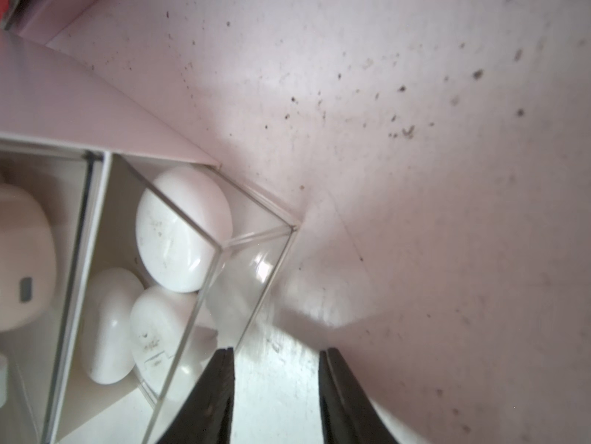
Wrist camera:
For the beige-pink case at (7,261) versus the surface at (279,359), closer to the camera is the beige-pink case at (7,261).
The distance from the camera to the surface at (9,291) is 7.3 cm.
The distance between the camera and the surface at (421,267) comes out to 8.4 cm.
